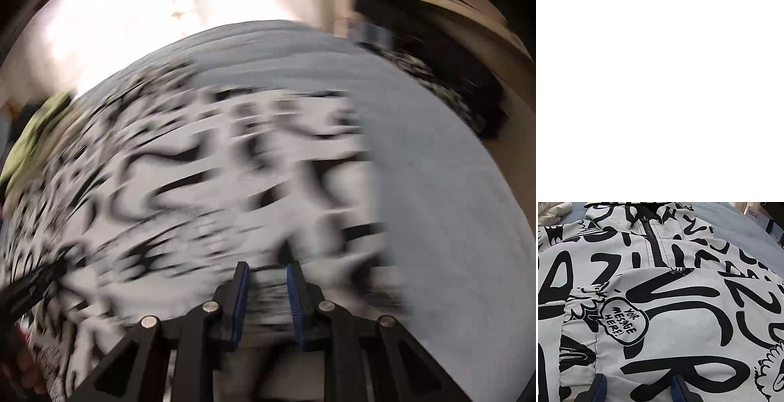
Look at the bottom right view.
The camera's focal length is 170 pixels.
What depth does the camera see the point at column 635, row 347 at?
Approx. 124 millimetres

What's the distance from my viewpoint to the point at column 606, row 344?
Approx. 121 millimetres

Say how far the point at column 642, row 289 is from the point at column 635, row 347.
Approx. 65 millimetres

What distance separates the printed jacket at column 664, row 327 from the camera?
Approx. 138 millimetres

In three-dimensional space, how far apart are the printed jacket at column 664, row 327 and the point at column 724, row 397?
Approx. 76 millimetres

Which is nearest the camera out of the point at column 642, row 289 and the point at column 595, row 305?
The point at column 595, row 305

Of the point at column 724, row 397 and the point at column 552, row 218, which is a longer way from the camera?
The point at column 552, row 218

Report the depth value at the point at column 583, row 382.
Approx. 96 millimetres

